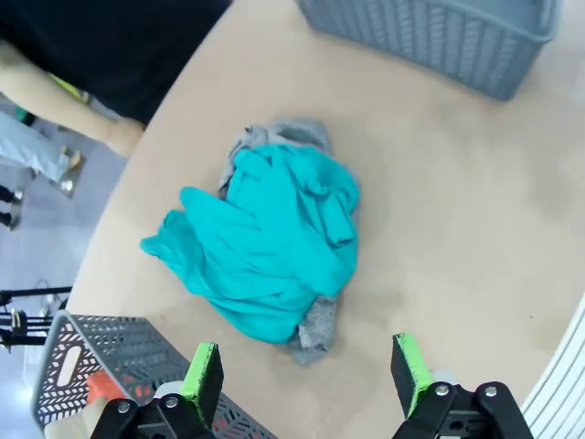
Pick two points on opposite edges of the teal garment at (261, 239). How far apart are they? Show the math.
Physical size ≈ 18.4 cm
Edge pixels: (211, 303), (328, 156)
Apparent size = sqrt((328 - 211)^2 + (303 - 156)^2) = 188 px
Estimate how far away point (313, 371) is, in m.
0.328
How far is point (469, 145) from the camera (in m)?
0.309
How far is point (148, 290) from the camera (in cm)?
40.2
